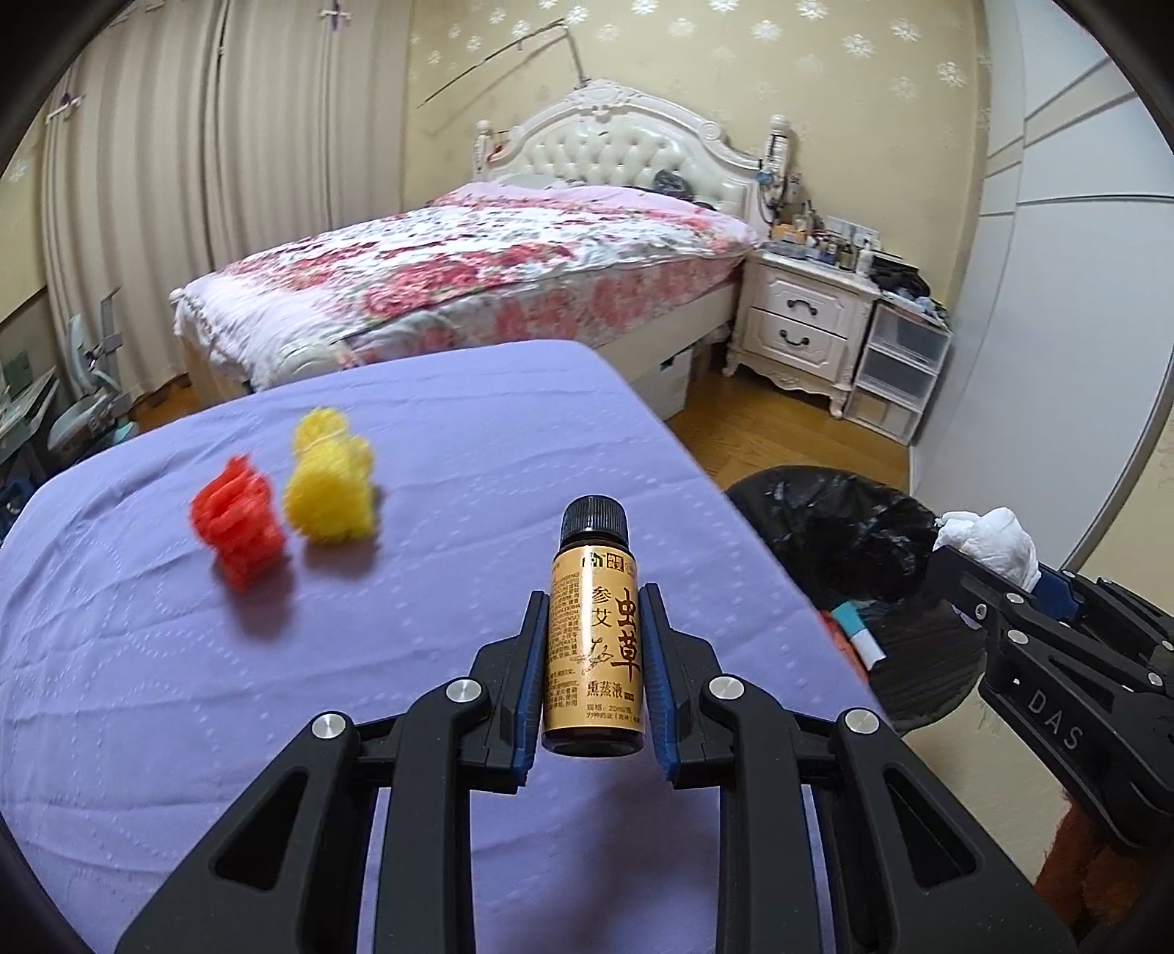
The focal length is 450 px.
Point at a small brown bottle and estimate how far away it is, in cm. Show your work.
Position in the image: (595, 639)
Endpoints: (548, 626), (639, 626)
Span in pixels = 639 - 548 = 91 px
Physical span ≈ 2.1 cm
Distance from the camera = focal length * physical span / span in pixels = 450 * 2.1 / 91 = 10.4 cm
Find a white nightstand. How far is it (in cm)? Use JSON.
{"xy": [800, 323], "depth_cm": 150.0}
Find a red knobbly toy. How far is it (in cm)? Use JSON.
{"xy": [239, 525], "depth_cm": 15.6}
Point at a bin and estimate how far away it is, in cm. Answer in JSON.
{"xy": [852, 544], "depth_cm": 39.4}
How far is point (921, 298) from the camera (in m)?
1.220
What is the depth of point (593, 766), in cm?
13.9
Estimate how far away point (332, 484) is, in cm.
18.8
